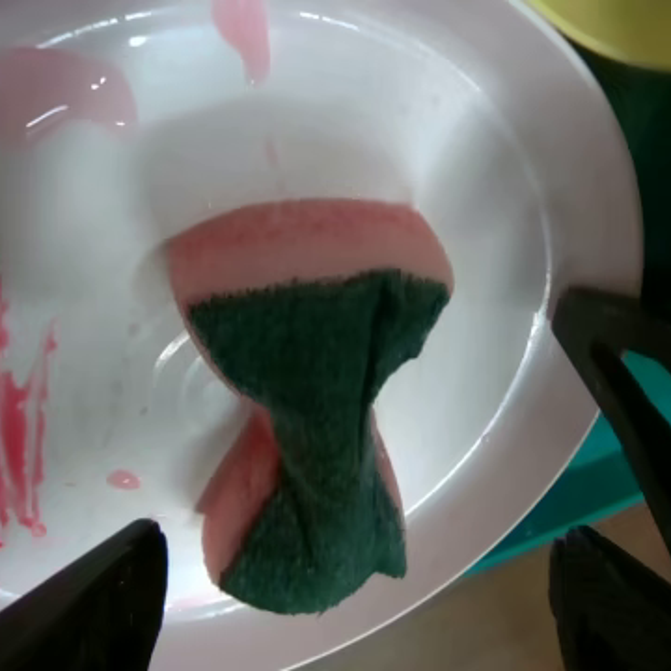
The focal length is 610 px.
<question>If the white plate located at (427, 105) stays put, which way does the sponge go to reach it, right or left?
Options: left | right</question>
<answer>right</answer>
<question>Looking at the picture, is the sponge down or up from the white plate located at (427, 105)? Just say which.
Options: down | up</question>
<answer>down</answer>
